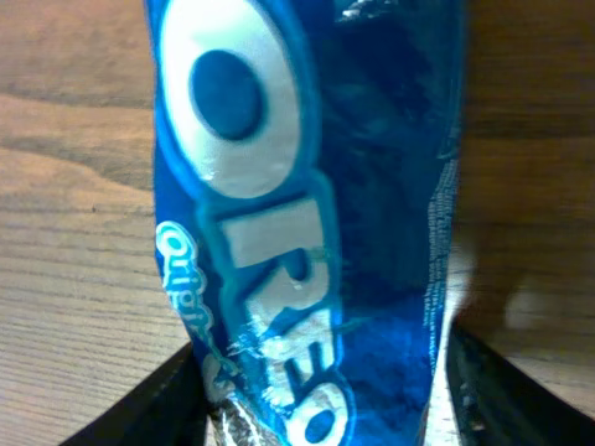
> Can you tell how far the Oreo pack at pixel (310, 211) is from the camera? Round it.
The Oreo pack at pixel (310, 211) sits about 3 in away.
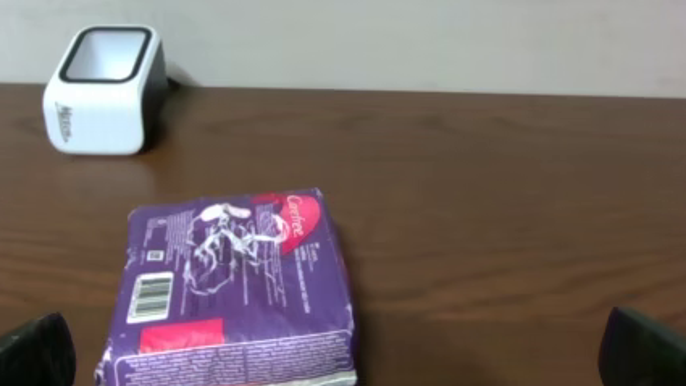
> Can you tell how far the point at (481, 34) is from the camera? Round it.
The point at (481, 34) sits about 22 in away.
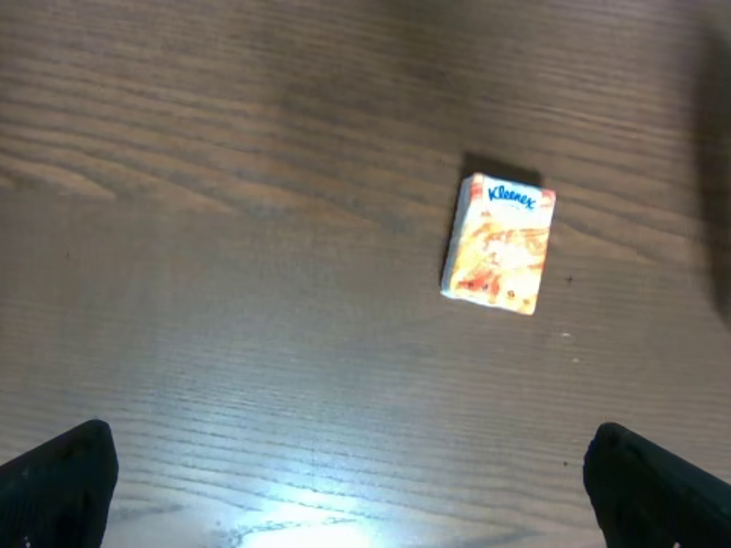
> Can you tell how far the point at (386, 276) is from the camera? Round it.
The point at (386, 276) sits about 12 in away.
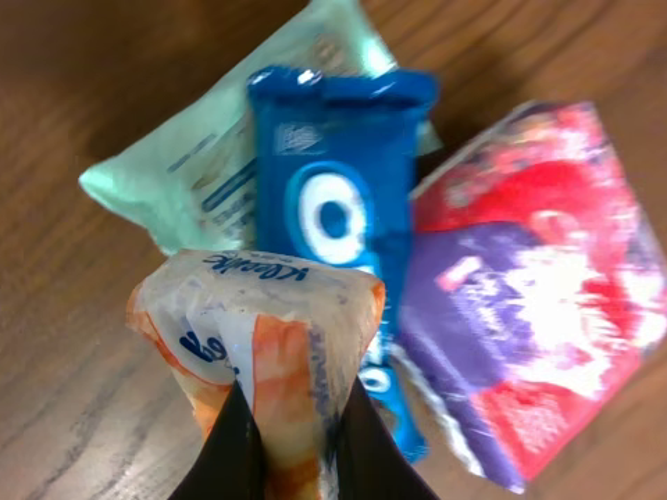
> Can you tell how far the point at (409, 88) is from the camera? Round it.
The point at (409, 88) sits about 6 in away.
